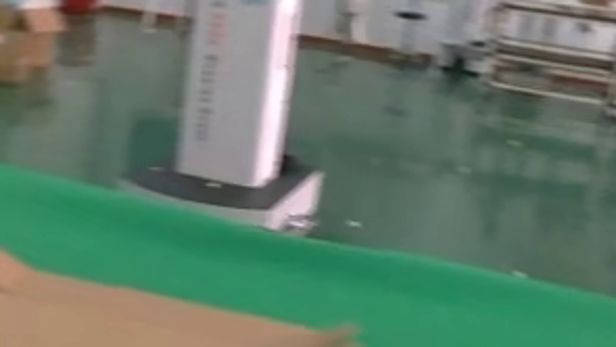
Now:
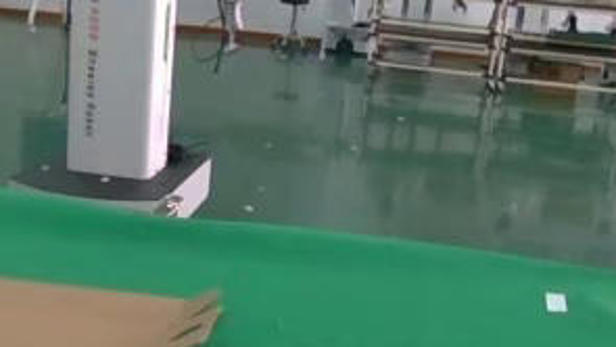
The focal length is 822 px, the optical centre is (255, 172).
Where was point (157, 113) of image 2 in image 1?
[271, 122]
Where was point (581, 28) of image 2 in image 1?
out of view
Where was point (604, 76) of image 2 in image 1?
out of view
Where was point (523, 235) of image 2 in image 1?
out of view
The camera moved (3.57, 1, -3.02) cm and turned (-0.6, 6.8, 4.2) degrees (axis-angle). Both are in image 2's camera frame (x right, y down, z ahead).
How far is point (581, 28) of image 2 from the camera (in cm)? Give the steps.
Same point in image 1: out of view, so can't triangulate
Depth by eye ~ 575.4 cm
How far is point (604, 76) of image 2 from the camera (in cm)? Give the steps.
Same point in image 1: out of view, so can't triangulate
Depth by eye ~ 576.0 cm
